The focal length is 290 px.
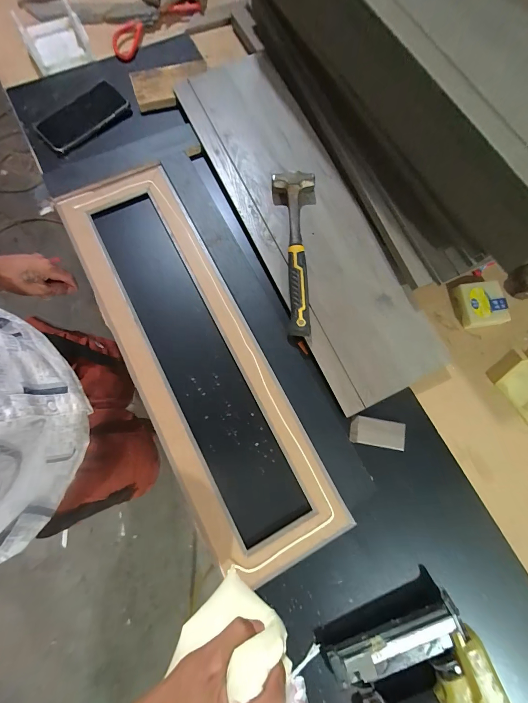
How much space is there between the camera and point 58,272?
503mm

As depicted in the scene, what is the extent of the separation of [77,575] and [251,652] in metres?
1.27

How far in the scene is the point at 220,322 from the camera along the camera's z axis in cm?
46.0

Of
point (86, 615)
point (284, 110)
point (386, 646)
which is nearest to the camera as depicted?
point (386, 646)

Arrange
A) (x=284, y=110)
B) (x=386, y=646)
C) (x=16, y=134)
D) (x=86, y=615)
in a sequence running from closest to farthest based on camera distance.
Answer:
(x=386, y=646) → (x=284, y=110) → (x=86, y=615) → (x=16, y=134)

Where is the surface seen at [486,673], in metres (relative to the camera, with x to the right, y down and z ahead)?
(0.266, 0.386, 0.345)

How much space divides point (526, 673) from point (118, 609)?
1.28 metres

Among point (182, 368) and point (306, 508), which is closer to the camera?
point (306, 508)

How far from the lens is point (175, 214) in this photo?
498 mm

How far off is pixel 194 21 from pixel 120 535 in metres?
1.55

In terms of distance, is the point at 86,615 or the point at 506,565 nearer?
the point at 506,565

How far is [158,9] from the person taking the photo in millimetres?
561

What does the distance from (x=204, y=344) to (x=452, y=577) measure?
497 millimetres

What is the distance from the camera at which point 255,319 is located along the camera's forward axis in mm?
470

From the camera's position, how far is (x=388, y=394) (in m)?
0.44

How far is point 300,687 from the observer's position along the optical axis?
252 millimetres

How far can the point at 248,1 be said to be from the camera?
0.57 meters

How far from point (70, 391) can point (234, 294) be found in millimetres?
270

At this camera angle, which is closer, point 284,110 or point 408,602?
point 408,602

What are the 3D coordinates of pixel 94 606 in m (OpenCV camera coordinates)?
(-0.649, 0.977, 1.101)

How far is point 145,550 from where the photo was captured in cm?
111.3

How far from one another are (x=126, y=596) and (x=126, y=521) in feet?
0.87

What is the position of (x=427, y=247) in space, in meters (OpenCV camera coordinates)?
(0.252, -0.161, 0.443)
